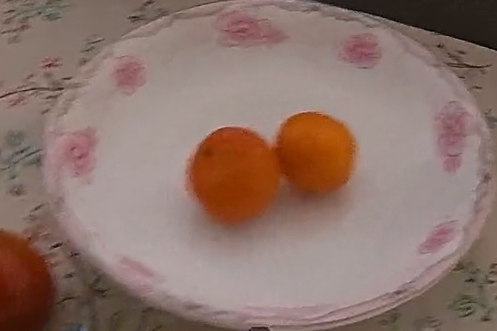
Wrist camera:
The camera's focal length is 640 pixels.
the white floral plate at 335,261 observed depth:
239 millimeters
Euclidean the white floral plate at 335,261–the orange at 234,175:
51 millimeters
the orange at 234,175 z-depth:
240 millimeters
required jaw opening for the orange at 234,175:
34 millimeters
